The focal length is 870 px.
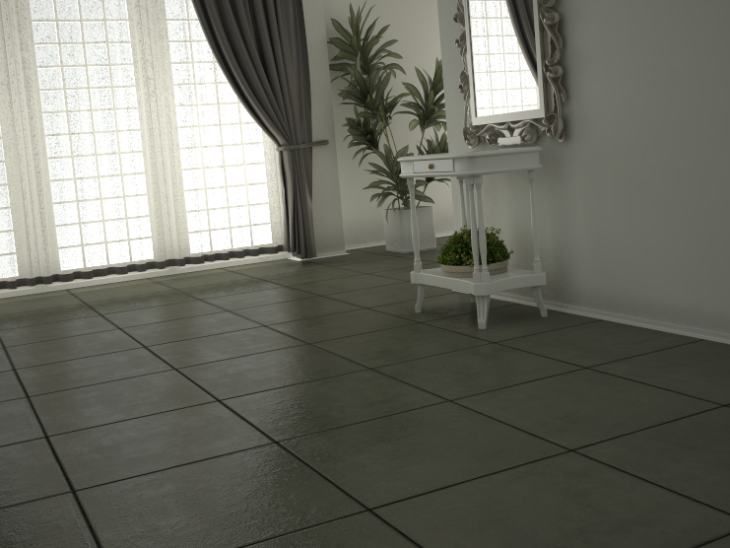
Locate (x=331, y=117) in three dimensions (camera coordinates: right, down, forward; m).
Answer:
(-0.28, -1.31, 7.21)

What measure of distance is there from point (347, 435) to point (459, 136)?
2580mm

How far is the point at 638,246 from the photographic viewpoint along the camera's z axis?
146 inches

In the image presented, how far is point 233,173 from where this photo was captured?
22.3ft

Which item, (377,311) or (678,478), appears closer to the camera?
(678,478)

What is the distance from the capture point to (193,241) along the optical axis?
670cm

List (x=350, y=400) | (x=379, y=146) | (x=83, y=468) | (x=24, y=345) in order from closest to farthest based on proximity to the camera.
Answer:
(x=83, y=468), (x=350, y=400), (x=24, y=345), (x=379, y=146)

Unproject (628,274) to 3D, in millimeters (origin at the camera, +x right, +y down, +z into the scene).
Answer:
(1152, 1, 3798)

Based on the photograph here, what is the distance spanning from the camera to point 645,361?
10.4 feet

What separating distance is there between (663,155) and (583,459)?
1.69 metres

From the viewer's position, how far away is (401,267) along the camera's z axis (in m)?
6.26

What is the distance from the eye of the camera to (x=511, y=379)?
122 inches

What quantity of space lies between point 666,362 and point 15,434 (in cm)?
228

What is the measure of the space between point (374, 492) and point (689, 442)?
86 cm

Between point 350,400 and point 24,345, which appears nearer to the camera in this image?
point 350,400

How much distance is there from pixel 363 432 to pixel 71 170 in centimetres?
437

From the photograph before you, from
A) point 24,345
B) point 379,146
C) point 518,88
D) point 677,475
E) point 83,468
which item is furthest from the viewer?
point 379,146

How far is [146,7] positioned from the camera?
6.41 meters

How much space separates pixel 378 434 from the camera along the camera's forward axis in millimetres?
2639

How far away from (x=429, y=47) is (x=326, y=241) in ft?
6.96

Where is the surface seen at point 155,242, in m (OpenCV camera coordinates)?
(-1.59, -0.24, 6.60)

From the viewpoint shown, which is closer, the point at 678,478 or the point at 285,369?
the point at 678,478

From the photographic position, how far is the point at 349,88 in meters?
7.06
